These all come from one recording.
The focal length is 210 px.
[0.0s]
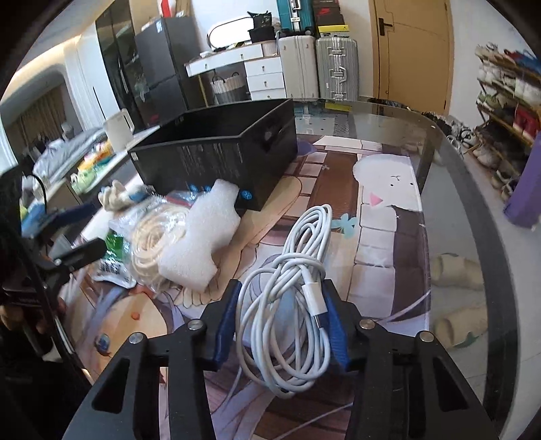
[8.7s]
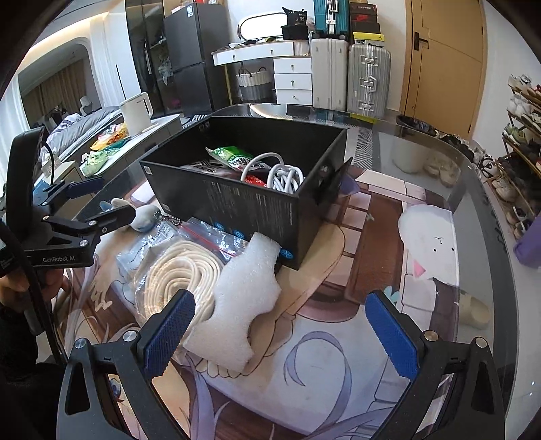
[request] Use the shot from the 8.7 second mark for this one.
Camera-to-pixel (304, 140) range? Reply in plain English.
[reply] It's roughly 20.0 cm from the lens.
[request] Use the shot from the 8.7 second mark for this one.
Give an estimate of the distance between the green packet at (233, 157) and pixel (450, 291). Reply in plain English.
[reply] Close to 24.6 cm.
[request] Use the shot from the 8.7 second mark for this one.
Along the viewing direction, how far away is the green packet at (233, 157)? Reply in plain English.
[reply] Approximately 19.9 cm.
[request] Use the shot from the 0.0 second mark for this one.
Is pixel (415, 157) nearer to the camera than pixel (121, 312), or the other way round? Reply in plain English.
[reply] Should be pixel (121, 312).
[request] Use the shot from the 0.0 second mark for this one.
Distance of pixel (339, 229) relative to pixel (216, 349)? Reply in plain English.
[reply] Roughly 12.9 cm.
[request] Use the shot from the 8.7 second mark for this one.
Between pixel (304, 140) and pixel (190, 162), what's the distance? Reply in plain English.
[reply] About 13.8 cm.
